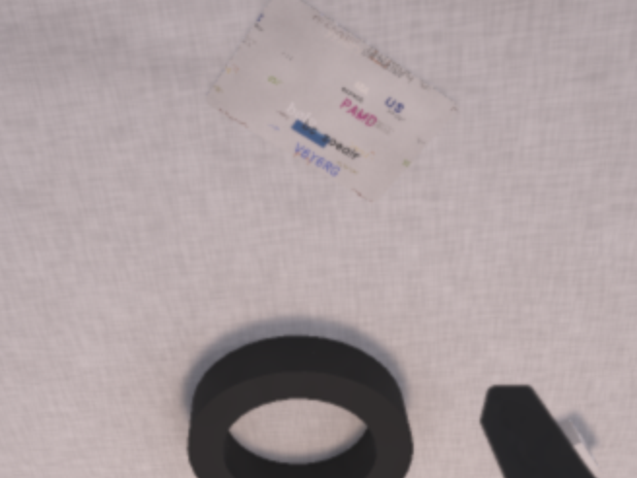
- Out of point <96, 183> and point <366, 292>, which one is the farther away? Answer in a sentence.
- The farther one is point <366, 292>.
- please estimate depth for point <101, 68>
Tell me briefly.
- Somewhere near 0.249 m.
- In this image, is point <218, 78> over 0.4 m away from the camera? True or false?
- False
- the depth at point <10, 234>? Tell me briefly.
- Roughly 0.288 m from the viewpoint.
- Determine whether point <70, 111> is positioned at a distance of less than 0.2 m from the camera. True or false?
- False
